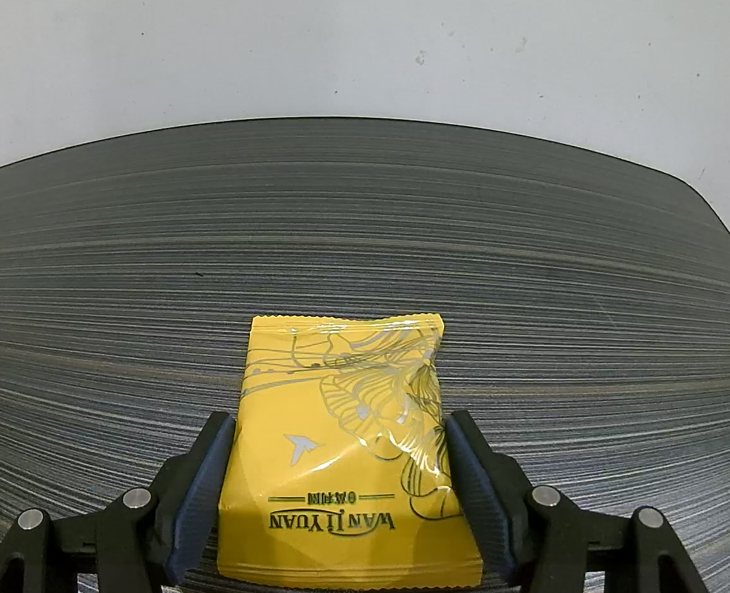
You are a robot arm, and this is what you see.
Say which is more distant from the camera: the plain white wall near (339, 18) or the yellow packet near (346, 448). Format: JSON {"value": "plain white wall"}
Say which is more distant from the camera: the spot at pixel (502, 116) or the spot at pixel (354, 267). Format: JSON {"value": "spot at pixel (502, 116)"}
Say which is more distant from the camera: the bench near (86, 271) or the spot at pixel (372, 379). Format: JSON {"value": "bench near (86, 271)"}
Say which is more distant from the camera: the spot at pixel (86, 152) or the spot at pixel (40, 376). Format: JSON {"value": "spot at pixel (86, 152)"}
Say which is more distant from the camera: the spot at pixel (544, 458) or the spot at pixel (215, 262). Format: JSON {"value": "spot at pixel (215, 262)"}
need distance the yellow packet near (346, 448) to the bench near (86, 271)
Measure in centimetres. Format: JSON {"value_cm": 19.5}
